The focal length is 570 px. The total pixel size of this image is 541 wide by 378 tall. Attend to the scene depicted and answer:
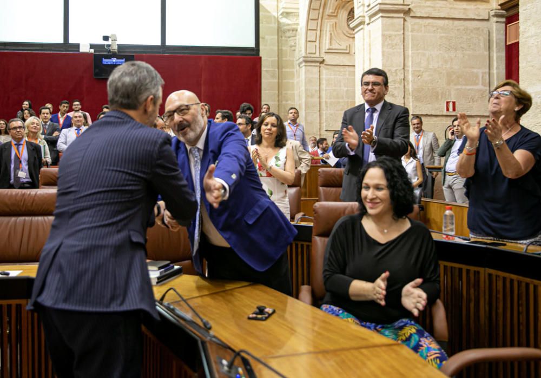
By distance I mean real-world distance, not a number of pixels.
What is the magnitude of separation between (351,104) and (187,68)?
13.7ft

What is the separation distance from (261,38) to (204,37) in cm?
149

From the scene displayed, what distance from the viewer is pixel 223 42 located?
49.3ft

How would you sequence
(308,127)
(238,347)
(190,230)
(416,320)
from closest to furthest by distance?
(238,347)
(190,230)
(416,320)
(308,127)

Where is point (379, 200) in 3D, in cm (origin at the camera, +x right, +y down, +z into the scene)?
(47, 5, 250)

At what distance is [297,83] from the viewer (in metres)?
15.0

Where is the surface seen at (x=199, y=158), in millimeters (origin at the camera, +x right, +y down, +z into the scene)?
(-295, -127, 2400)

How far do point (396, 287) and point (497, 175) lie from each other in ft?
3.18

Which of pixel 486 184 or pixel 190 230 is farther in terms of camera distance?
pixel 486 184

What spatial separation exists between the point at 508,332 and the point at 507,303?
133mm

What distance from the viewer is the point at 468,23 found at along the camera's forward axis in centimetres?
839

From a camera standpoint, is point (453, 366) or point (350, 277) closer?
point (453, 366)

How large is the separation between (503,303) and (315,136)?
1125cm

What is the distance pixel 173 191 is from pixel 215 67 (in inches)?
517

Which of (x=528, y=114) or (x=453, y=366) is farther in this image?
(x=528, y=114)

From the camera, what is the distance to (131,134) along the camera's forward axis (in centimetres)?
170

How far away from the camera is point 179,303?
2186 mm

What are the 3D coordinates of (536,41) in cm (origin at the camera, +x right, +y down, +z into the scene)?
(254, -140, 548)

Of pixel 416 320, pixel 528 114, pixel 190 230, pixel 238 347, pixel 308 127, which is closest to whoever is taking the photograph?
pixel 238 347

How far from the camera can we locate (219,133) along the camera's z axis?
94.2 inches

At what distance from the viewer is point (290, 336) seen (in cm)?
184

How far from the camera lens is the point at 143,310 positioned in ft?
5.34

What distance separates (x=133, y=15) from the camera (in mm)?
14664
